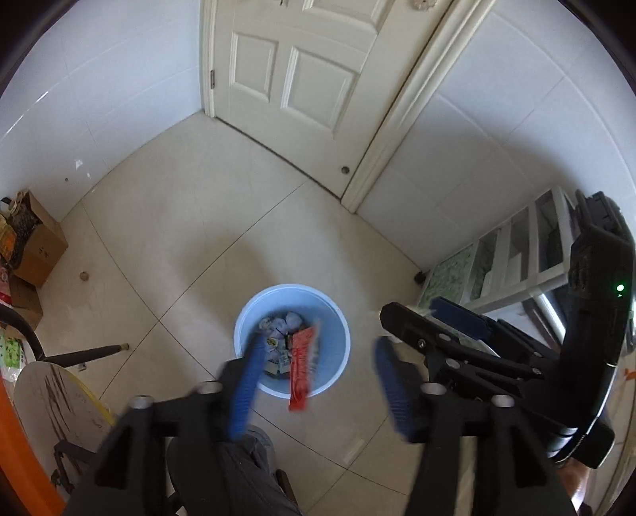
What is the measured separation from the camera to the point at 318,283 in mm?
760
